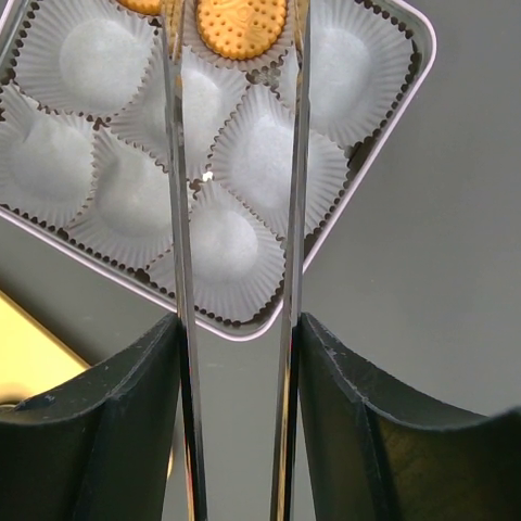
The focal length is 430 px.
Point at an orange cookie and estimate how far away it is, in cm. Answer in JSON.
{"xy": [239, 29], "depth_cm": 22.5}
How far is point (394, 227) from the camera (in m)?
0.267
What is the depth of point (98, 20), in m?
0.218
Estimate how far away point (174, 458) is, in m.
0.296
